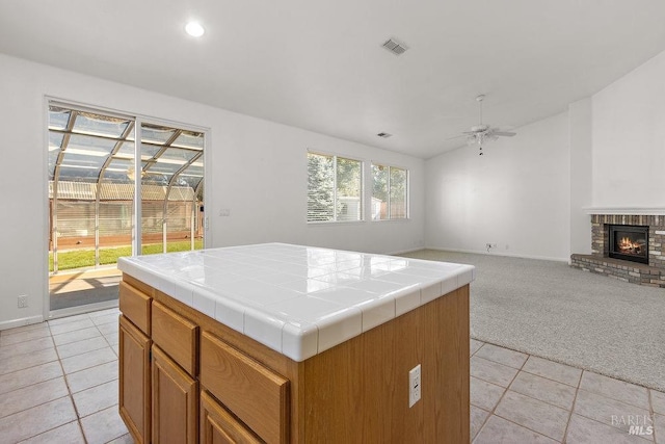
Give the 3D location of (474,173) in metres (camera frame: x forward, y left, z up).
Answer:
(8.01, -3.66, 1.26)

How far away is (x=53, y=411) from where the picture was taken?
1742 millimetres

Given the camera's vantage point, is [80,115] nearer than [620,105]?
Yes

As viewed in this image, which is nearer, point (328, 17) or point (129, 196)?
point (328, 17)

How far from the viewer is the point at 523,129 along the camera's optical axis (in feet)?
23.6

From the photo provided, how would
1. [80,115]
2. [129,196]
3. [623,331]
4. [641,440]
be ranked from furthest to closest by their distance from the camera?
[129,196] > [80,115] > [623,331] > [641,440]

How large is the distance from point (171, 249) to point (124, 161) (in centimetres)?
192

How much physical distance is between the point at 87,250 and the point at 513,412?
7102mm

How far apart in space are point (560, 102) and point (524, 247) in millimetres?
3157

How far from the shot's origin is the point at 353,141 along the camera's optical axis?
22.1 feet

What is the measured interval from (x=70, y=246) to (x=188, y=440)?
6.47 metres

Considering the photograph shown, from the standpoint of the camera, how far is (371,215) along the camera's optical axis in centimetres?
719

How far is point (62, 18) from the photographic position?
257 centimetres

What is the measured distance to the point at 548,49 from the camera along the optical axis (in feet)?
13.1

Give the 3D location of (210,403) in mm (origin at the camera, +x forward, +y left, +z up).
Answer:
(821, 323, -482)

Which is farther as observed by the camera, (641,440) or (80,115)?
(80,115)

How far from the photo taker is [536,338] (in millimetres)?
2621

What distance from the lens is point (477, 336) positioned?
2699 mm

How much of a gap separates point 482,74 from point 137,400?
514 centimetres

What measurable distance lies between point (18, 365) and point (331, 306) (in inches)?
113

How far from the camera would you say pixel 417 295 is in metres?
0.85

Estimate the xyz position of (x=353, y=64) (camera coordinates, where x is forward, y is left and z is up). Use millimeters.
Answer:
(3852, -265, 1949)

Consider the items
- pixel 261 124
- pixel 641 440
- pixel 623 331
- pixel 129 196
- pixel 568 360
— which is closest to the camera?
pixel 641 440
